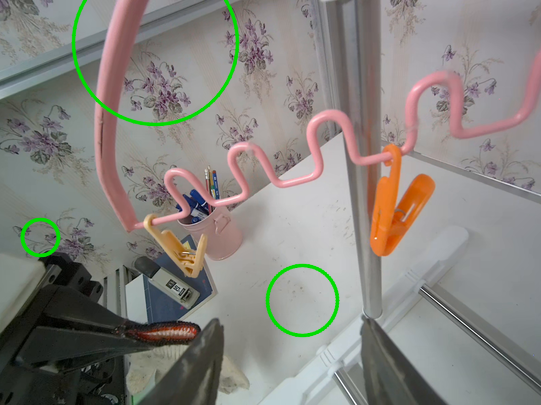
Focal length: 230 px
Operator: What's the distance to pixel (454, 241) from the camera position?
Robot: 0.331 m
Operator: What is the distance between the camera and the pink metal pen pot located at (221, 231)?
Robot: 0.472 m
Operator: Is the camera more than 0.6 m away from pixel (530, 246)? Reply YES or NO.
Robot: NO
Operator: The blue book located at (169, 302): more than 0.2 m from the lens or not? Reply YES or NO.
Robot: YES
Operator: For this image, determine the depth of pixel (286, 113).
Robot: 0.664 m
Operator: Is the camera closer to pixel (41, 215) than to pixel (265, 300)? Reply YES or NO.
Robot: NO
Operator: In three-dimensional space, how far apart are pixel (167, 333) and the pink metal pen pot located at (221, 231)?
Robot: 0.284 m
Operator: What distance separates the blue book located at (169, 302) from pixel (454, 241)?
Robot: 0.519 m
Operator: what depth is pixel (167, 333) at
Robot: 0.191 m
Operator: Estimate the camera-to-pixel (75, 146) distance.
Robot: 0.470 m
